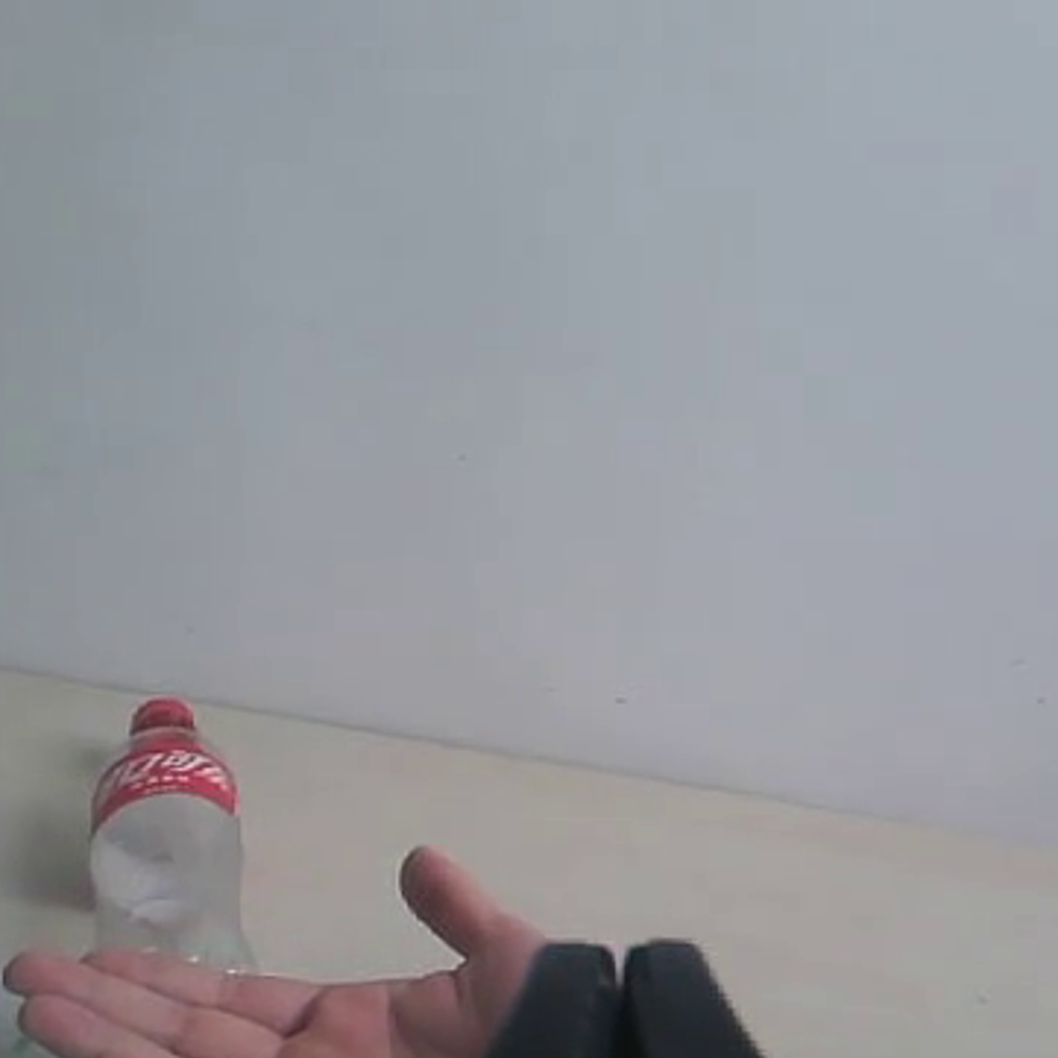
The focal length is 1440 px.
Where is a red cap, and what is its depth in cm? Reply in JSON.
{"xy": [162, 710], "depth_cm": 72.5}
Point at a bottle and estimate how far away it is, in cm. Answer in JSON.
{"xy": [168, 848], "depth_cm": 62.4}
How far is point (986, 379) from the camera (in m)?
0.687
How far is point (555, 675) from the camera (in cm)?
79.7
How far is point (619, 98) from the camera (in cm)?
66.6
